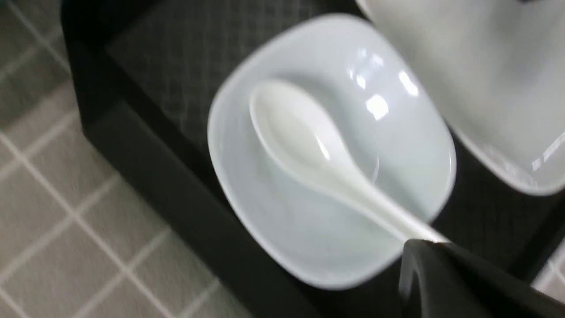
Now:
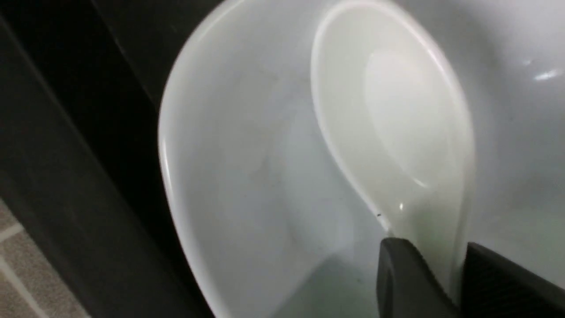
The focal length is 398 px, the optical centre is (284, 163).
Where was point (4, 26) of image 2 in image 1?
[151, 127]
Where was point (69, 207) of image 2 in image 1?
[191, 200]
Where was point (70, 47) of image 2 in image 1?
[170, 135]
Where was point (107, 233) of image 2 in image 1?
[210, 208]
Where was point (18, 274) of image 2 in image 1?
[149, 273]
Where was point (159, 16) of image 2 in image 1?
[201, 115]
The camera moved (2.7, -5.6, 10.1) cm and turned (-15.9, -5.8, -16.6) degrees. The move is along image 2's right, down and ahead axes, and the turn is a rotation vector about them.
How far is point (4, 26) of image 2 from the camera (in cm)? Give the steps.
Same point in image 1: (151, 127)
Lens distortion: small
With the camera's turn undone = (151, 127) rotated by (15.9, 5.8, 16.6) degrees = (219, -20)
Shift in x = 219 - 4 = 215 px
Pixels from centre = 219 - 284 = -65 px
Depth = (focal length · move right - pixels from centre · move ahead) / shift = (398 · 2.7 - (-65) · 10.1) / 215 = (1074.6 - (-656.5)) / 215 = 1731.1 / 215 = 8.1 cm
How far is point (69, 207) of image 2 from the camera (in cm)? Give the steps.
Same point in image 1: (191, 200)
Lens distortion: small
With the camera's turn undone = (191, 200) rotated by (15.9, 5.8, 16.6) degrees = (240, 68)
Shift in x = 240 - 69 = 171 px
Pixels from centre = 240 - 284 = -44 px
Depth = (focal length · move right - pixels from centre · move ahead) / shift = (398 · 2.7 - (-44) · 10.1) / 171 = (1074.6 - (-444.4)) / 171 = 1519 / 171 = 8.9 cm
